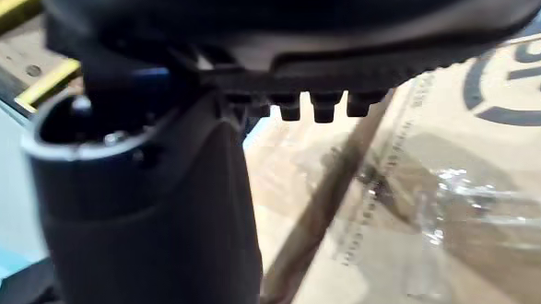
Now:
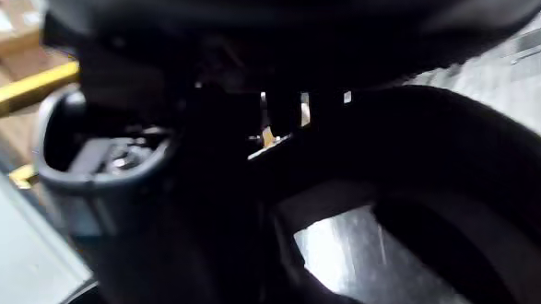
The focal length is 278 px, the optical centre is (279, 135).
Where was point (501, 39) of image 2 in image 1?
on the gripper
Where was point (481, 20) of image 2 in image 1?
on the gripper
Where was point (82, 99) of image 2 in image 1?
on the gripper
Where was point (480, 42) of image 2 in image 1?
on the gripper
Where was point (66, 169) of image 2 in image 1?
on the gripper
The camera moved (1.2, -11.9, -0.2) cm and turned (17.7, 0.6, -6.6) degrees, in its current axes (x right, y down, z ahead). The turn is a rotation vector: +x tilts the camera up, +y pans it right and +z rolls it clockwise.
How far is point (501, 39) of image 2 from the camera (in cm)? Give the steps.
Match in image 1: it moves with the camera, so can't triangulate
Depth by eye ≈ 6.2 cm
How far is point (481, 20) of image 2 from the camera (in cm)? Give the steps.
Match in image 1: it moves with the camera, so can't triangulate
Depth by eye ≈ 5.2 cm
